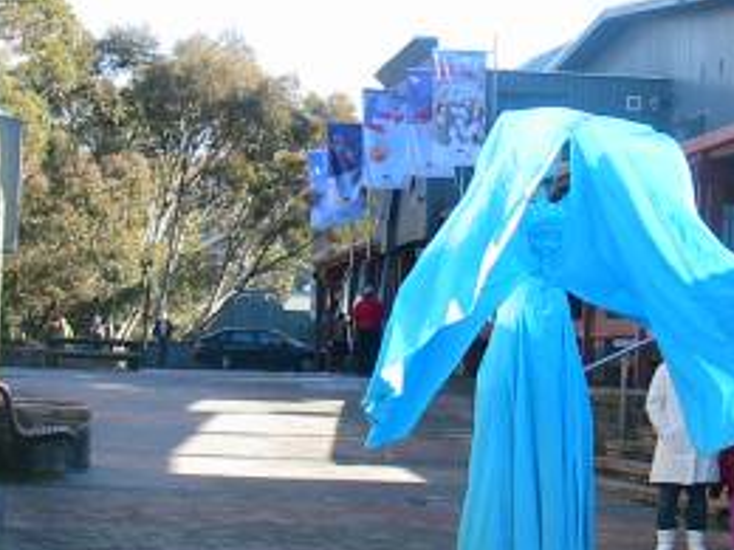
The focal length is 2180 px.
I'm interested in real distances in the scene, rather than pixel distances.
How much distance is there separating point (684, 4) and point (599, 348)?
8707 mm

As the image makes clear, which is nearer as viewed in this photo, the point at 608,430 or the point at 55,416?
the point at 55,416

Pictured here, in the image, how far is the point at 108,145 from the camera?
179 ft

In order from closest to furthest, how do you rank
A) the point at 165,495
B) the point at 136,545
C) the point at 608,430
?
the point at 136,545
the point at 165,495
the point at 608,430

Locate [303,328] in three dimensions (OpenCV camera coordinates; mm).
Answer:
(-1708, 1459, 59434)

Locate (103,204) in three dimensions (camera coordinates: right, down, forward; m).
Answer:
(-6.14, -1.64, 51.75)

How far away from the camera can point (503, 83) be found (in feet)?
138

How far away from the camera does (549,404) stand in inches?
416

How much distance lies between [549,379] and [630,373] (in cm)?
1926

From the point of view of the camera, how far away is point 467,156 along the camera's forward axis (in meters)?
34.8

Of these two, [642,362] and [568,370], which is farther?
[642,362]

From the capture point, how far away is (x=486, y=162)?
1053cm

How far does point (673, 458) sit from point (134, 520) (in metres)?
4.50

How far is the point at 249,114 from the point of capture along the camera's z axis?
183 feet

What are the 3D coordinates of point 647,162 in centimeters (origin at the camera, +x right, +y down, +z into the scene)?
(128, -52, 987)

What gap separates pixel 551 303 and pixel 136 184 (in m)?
42.8

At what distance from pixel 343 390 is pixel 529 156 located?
2531 centimetres

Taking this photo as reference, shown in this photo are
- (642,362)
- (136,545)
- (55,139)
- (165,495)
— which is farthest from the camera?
(55,139)

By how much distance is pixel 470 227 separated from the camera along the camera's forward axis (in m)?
10.1

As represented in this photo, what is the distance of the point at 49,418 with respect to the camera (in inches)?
828

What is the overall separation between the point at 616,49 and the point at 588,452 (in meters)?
32.9

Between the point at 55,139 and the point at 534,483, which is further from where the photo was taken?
the point at 55,139

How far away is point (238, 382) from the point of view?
37055 millimetres
